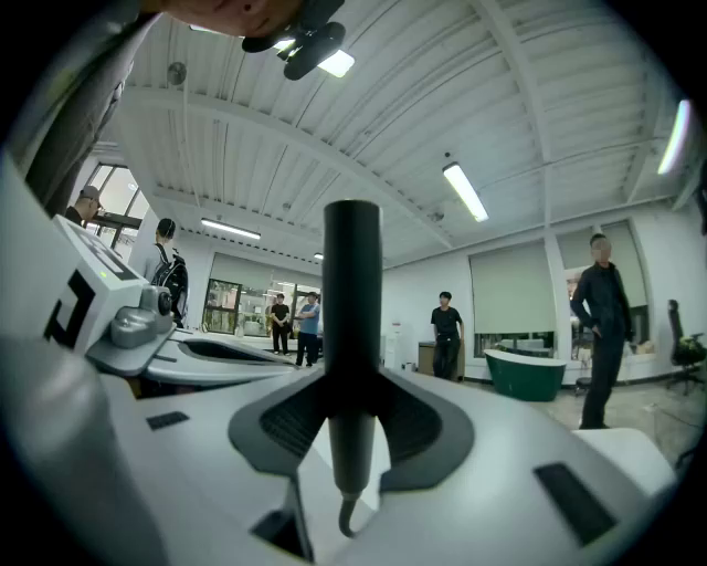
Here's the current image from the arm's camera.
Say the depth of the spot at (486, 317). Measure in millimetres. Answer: 2560
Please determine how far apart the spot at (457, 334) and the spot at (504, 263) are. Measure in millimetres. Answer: 1642
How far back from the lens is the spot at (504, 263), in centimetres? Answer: 244.2
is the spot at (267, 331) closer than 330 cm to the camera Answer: Nope
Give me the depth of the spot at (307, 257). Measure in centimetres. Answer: 454.0
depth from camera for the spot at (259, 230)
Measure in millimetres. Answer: 3148
